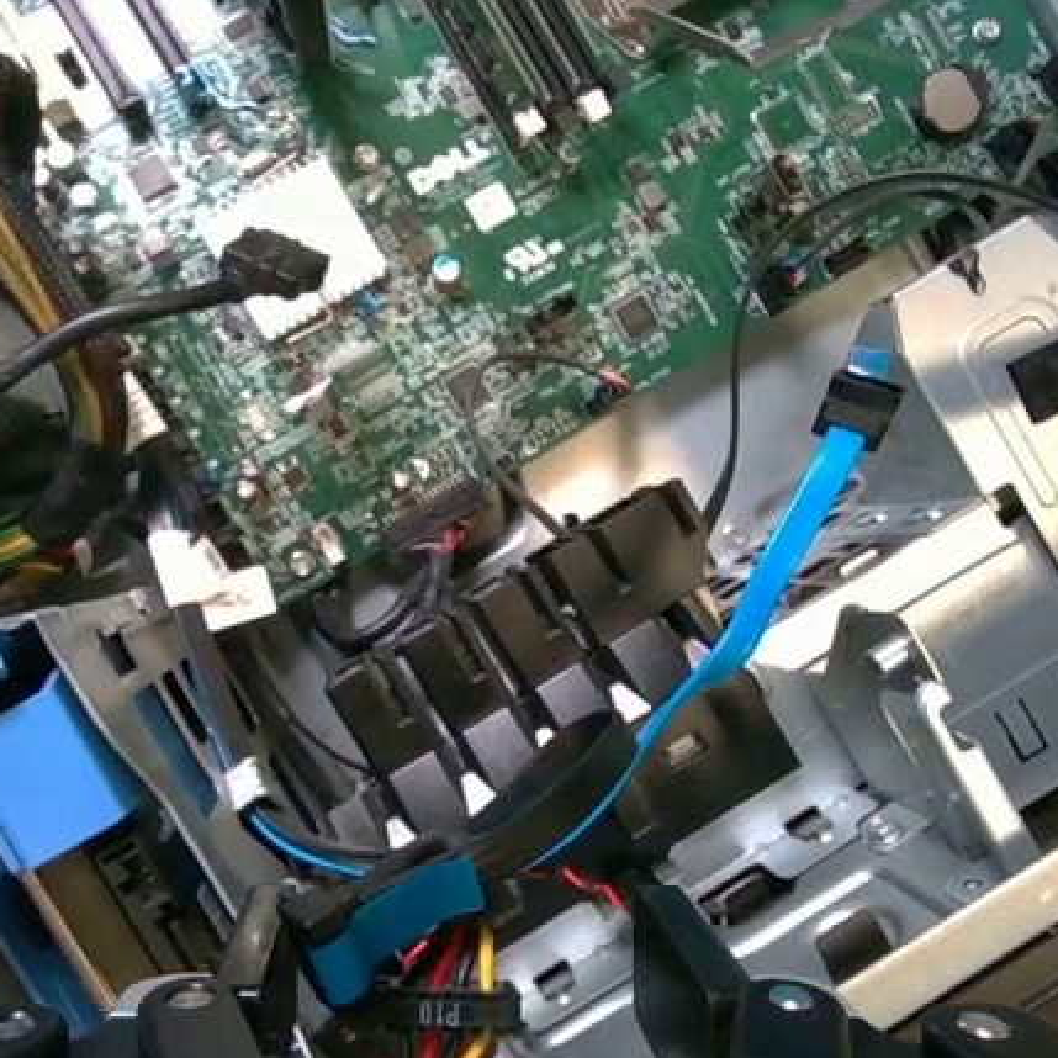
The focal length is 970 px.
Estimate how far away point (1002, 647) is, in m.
0.230
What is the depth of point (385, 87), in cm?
30.6
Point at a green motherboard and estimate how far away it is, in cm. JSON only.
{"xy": [600, 240], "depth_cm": 30.9}
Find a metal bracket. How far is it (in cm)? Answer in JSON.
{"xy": [896, 679], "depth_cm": 18.2}
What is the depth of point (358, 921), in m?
0.138
